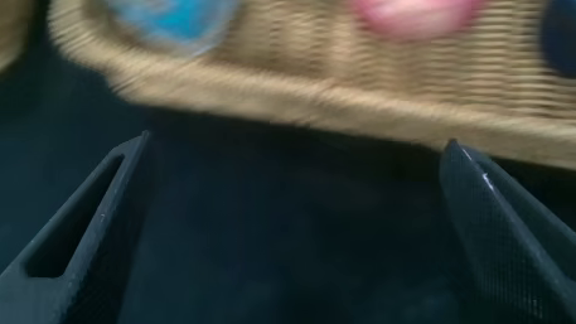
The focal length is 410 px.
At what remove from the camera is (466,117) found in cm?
19.1

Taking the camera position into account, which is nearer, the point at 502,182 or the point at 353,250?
the point at 502,182

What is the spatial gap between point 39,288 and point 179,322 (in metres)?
0.183

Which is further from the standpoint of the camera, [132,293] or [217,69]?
[132,293]

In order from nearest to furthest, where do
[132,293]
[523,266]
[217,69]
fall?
[523,266] < [217,69] < [132,293]

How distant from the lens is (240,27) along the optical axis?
261mm

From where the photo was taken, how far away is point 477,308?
24.3 cm

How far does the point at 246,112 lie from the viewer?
0.250 m

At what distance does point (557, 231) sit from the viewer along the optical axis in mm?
92

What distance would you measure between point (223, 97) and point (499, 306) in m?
0.176

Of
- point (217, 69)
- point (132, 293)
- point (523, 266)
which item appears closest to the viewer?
point (523, 266)

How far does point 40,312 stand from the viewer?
0.226 ft

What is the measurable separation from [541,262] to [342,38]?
201mm

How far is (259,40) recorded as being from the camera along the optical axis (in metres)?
0.259

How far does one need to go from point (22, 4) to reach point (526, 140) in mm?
320

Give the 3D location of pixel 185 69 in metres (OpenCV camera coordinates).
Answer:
(-0.048, -0.043, 0.189)

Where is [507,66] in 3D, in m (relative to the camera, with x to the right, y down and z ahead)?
(0.133, -0.058, 0.256)

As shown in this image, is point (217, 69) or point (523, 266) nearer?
point (523, 266)

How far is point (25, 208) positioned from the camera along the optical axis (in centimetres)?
24.7

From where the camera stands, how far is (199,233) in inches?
9.72

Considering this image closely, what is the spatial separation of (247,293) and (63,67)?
0.609 ft

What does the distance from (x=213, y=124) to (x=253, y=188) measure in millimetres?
48

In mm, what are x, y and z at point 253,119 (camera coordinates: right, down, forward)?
(-22, -27, 256)
